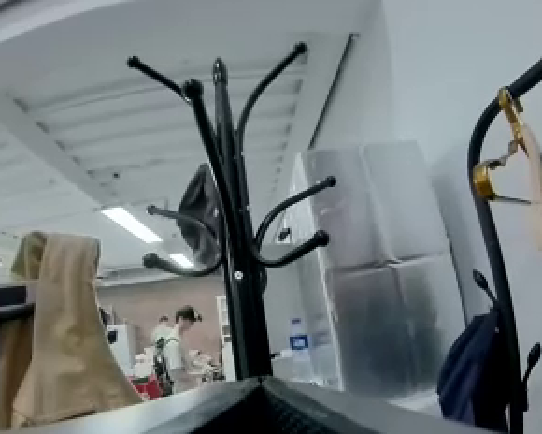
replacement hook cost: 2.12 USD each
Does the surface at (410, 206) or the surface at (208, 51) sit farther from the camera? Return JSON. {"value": "surface at (208, 51)"}
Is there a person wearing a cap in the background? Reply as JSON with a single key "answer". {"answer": "yes"}
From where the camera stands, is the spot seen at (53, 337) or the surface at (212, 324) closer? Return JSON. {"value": "spot seen at (53, 337)"}
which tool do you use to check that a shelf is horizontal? A spirit level
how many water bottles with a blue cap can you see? I can see one bottle with a blue cap.
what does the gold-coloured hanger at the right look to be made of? Metal, by the look of it
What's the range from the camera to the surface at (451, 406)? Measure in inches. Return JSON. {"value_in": 14.0}
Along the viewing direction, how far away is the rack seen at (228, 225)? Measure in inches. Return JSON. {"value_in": 15.7}
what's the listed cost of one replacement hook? The listed cost is 2.12 USD per hook.
